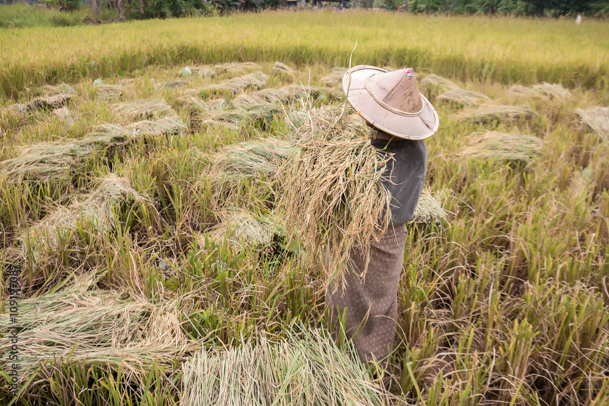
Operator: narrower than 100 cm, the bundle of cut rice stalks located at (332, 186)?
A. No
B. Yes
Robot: B.
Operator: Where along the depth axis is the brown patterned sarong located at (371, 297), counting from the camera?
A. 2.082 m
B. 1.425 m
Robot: A.
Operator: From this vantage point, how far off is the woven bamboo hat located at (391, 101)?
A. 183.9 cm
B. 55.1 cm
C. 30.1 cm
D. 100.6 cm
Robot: A.
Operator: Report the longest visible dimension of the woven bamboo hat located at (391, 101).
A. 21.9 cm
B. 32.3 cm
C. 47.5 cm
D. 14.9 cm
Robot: C.
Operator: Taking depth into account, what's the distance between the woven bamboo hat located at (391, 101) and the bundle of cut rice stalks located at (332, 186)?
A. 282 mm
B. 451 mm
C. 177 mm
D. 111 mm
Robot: B.
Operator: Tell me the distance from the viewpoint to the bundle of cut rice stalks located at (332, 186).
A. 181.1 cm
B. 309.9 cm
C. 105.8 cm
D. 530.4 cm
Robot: A.
